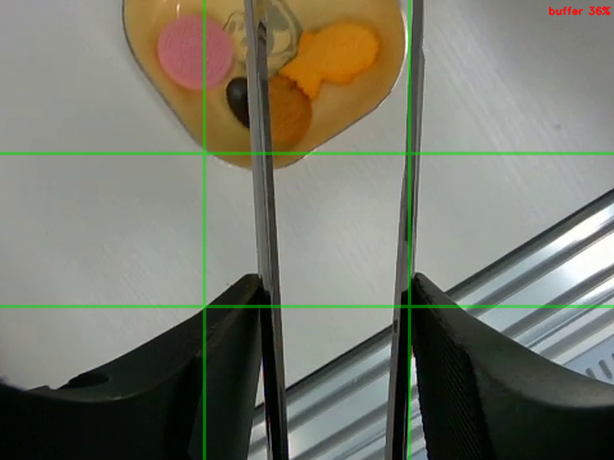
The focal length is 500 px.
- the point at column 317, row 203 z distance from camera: 13 inches
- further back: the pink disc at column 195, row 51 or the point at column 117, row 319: The point at column 117, row 319
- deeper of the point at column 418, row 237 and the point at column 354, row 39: The point at column 418, row 237
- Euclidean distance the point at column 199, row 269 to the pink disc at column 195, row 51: 6 inches
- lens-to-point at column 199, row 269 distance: 14 inches
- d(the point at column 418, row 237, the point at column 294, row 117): 5 inches
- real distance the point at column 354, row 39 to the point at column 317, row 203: 4 inches
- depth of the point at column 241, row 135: 12 inches
